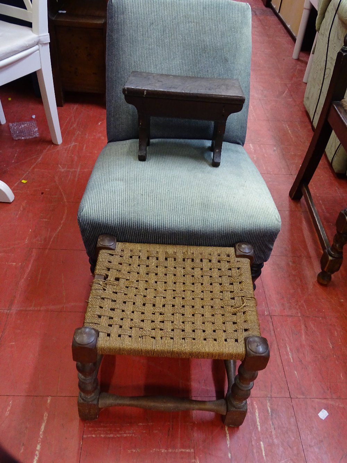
Determine whether the stool frame at (166,403) is narrower than 0.5 metres. Answer yes or no.
Answer: yes
What's the grasp width for the white chair leg at (48,93)? Use a full sentence.
Answer: The span of the white chair leg at (48,93) from edge to edge is 0.05 metres.
How far would I have to move to get from the chair seat cushion at (178,197) to the stool frame at (166,403) in a straight line? Use a full sentence.
Answer: The distance of the chair seat cushion at (178,197) from the stool frame at (166,403) is about 0.49 metres.
length the chair seat cushion at (178,197) please
Use a full sentence.
Answer: Taking its longest dimension, the chair seat cushion at (178,197) measures about 0.47 metres.
Guess how far the bubble wrap piece is from the lens. Use a full sentence.
Answer: The distance from the camera to the bubble wrap piece comes out to 2.22 metres.
I'd like the distance from the camera to the stool frame at (166,403). Use a full sentence.
Answer: The scene depth at the stool frame at (166,403) is 1.27 metres.
Need to know the nearer one: the chair seat cushion at (178,197) or the white chair leg at (48,93). Use a full sentence.
Answer: Looking at the chair seat cushion at (178,197) and the white chair leg at (48,93), what sits nearer the lens is the chair seat cushion.
